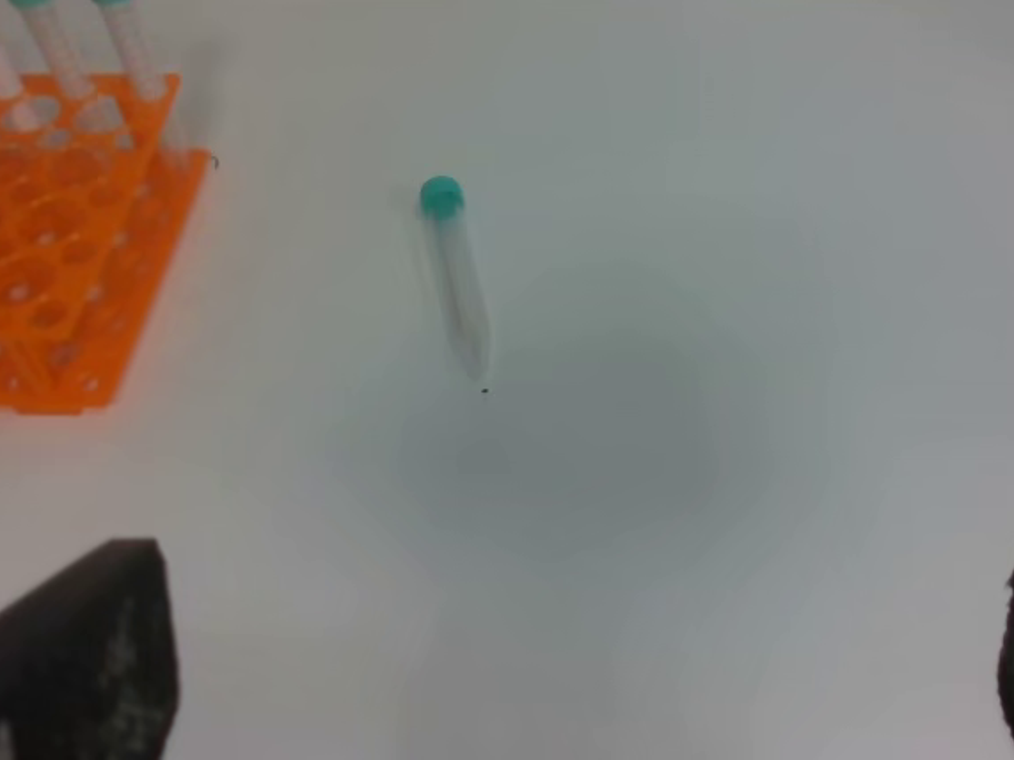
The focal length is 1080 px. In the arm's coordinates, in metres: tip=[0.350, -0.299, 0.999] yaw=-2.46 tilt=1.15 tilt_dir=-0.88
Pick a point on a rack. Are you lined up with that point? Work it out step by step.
Rack: pixel (64, 263)
Going straight down, the gripper lands: below the picture
Error right in the picture: about -0.198 m
Error up in the picture: about 0.277 m
Picture right, in the arm's axes = (cos(yaw), sin(yaw)) = (cos(-2.46), sin(-2.46)) = (-0.777, -0.630)
Picture up, in the arm's axes = (-sin(yaw), cos(yaw)) = (0.630, -0.777)
Move = error right * picture right + error up * picture up = -0.198 * (-0.777, -0.630) + 0.277 * (0.630, -0.777) = (0.328, -0.090) m
Goal = tip + move = (0.350, -0.299) + (0.328, -0.090) = (0.678, -0.389) m
Distance to move = sqrt(0.328^2 + (-0.090)^2) = 0.340 m
Lined up (within 0.02 m)? 0.340 >= 0.02, so no
